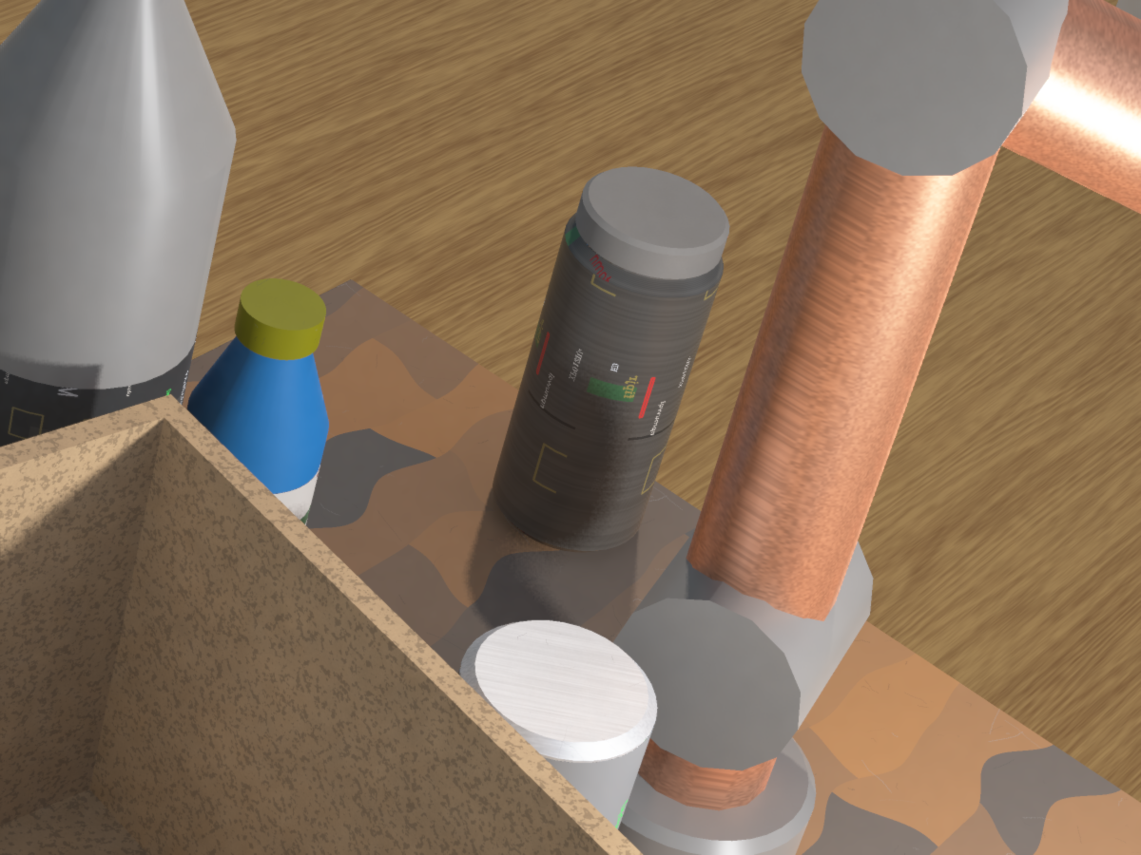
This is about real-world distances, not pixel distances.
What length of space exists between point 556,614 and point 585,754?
24.3 centimetres

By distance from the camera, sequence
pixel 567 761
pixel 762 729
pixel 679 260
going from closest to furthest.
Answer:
1. pixel 567 761
2. pixel 762 729
3. pixel 679 260

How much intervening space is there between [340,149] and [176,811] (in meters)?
1.99

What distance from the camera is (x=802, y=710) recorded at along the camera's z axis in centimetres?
103.5

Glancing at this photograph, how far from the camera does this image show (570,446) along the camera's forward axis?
1.21 m

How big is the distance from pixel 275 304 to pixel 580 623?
8.83 inches

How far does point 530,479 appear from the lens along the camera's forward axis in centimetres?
122.3

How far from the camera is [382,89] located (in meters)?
3.08

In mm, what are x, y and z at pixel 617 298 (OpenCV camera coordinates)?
(18, -49, 1162)

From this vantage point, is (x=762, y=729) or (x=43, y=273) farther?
(x=762, y=729)

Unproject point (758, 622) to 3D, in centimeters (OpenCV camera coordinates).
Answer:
(6.3, 6.6, 102.1)

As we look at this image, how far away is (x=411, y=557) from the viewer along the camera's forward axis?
3.988 feet

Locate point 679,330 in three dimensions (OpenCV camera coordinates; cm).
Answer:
(4.2, -3.8, 117.6)

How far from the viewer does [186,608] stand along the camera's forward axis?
990mm

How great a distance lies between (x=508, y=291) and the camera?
9.348 feet

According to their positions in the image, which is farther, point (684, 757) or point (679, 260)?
point (679, 260)

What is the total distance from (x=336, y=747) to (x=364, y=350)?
15.56 inches

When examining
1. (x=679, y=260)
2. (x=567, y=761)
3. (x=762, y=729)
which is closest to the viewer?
(x=567, y=761)

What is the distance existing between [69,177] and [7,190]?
2.3 cm

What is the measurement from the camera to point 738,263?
298.3cm

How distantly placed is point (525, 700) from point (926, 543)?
1.75m

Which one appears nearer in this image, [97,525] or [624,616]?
[97,525]

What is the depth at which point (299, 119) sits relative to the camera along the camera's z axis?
9.847 feet
